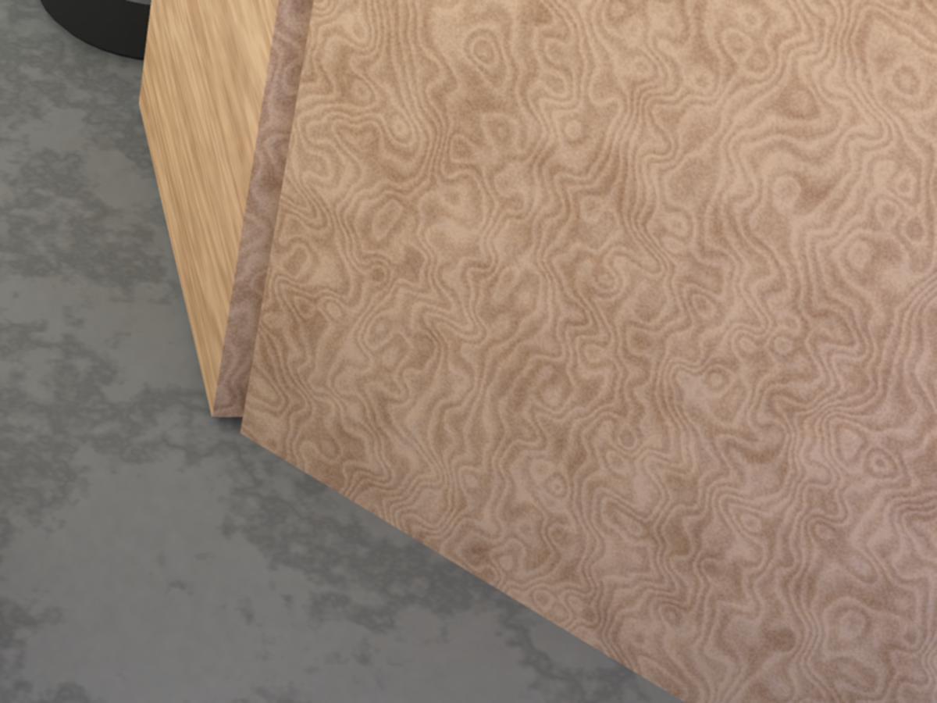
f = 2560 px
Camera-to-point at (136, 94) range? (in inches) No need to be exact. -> 43 in
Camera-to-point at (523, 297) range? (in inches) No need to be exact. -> 33 in
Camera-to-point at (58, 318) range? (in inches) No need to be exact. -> 38 in
